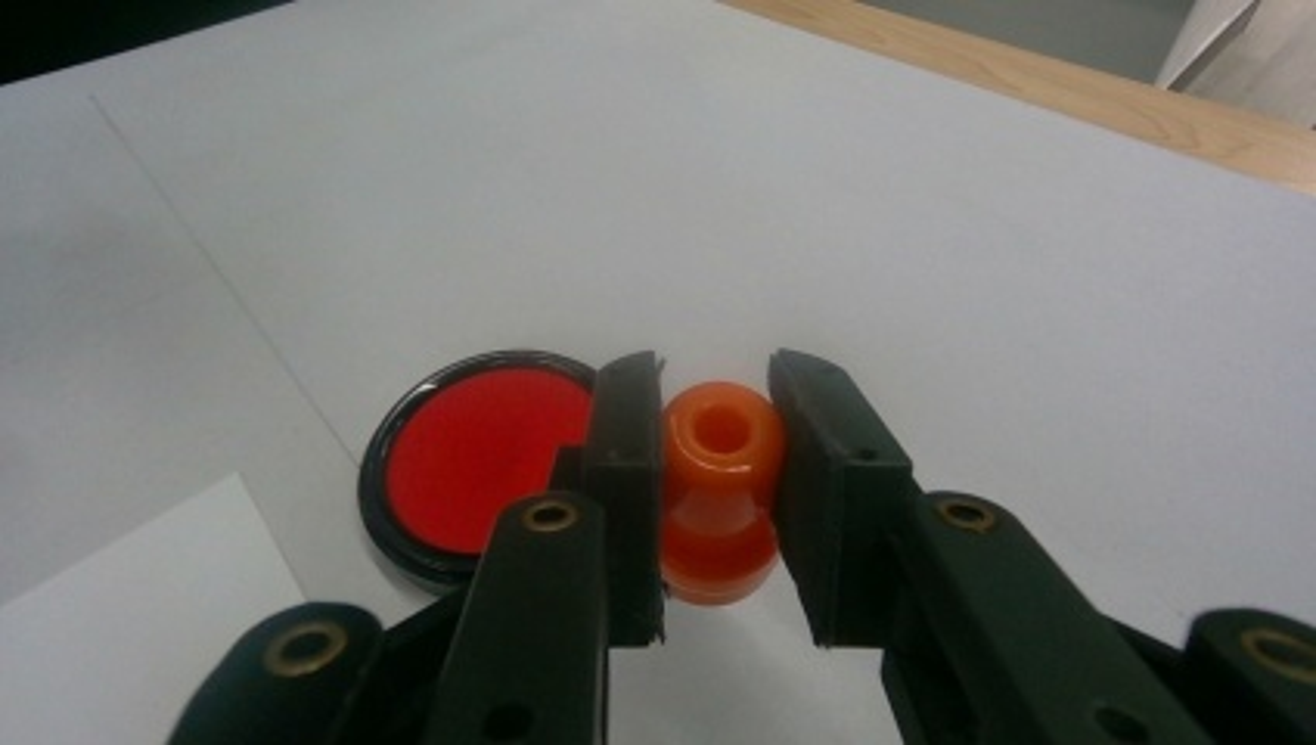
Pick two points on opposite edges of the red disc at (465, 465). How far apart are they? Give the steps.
Physical size ≈ 5.4 cm
Endpoints: (405, 525), (557, 374)
Size in the image = √((557 − 405)² + (525 − 374)²) = 214 px
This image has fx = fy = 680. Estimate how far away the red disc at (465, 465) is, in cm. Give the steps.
Distance from the camera = focal length × physical size / size in the image = 680 × 5.4 / 214 = 17.2 cm
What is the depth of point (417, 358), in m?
0.208
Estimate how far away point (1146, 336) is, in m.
0.198
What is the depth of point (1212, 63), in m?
1.585
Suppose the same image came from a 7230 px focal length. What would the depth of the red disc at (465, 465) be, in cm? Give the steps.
Distance from the camera = focal length × physical size / size in the image = 7230 × 5.4 / 214 = 182.4 cm
